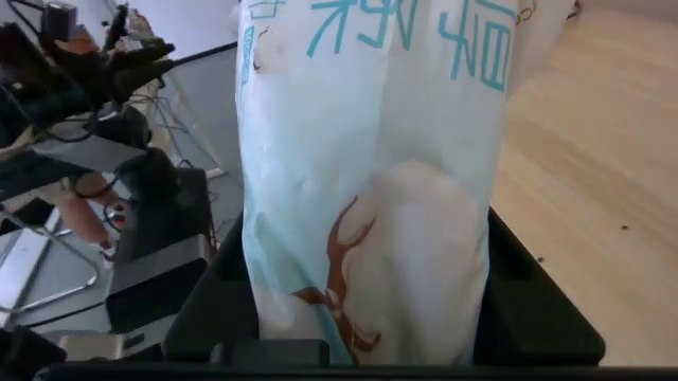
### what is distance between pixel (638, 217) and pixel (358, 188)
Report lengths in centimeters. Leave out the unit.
22.8

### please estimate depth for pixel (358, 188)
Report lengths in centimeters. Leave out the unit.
6.9

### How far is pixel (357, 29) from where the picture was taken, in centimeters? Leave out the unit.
6.5

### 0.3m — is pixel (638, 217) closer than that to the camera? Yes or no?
Yes.

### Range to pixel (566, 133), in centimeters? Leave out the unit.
28.1

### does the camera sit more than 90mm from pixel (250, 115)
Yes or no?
No.

